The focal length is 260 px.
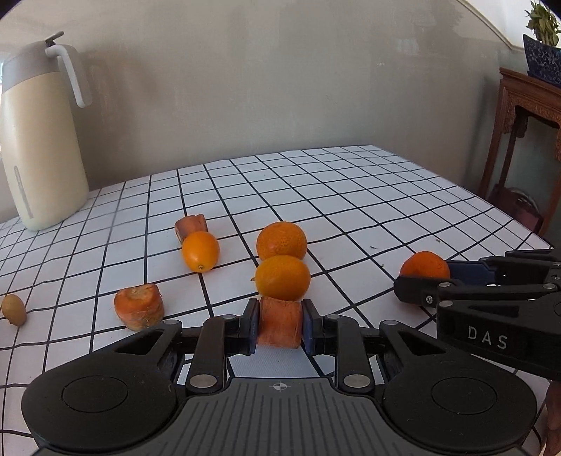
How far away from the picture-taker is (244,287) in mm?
197

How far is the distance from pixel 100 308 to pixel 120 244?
9.1cm

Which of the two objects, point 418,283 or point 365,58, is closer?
point 418,283

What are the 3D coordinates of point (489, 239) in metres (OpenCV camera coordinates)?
(0.260, -0.004, 0.247)

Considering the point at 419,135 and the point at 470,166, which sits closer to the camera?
the point at 419,135

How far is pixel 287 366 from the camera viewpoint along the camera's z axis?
143mm

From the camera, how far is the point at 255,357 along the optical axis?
0.148 m

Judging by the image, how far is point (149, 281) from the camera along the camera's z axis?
200 millimetres

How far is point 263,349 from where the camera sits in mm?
153

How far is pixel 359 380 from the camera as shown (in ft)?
0.198

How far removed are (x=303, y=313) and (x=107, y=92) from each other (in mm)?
466

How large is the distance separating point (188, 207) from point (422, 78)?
0.692 metres

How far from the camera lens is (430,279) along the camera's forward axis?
14.5 cm

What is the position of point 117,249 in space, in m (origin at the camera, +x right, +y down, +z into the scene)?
(-0.168, 0.008, 0.234)

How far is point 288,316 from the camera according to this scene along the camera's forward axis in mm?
126

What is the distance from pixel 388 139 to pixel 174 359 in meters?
0.688

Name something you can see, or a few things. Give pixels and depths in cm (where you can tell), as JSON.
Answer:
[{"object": "small brown fruit", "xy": [13, 309]}, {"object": "rough mandarin", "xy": [281, 240], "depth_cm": 19.7}, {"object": "smooth orange fruit", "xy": [282, 278], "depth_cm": 16.7}, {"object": "dark wooden stand", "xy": [526, 115]}, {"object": "cream thermos jug", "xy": [39, 140]}]
